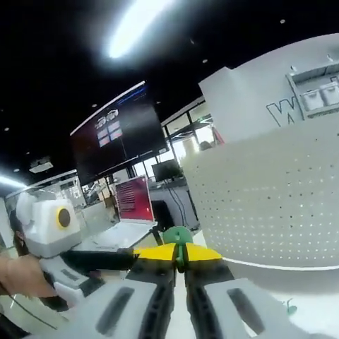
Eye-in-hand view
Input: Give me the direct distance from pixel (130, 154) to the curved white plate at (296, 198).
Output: roughly 63.1 centimeters
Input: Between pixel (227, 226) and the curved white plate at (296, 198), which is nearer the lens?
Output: the curved white plate at (296, 198)
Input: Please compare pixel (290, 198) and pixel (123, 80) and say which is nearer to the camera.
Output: pixel (290, 198)
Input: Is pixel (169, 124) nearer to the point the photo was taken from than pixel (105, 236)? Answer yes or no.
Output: no
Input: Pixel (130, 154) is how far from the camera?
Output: roughly 66.3 centimeters
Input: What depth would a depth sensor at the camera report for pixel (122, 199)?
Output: roughly 87.5 centimeters
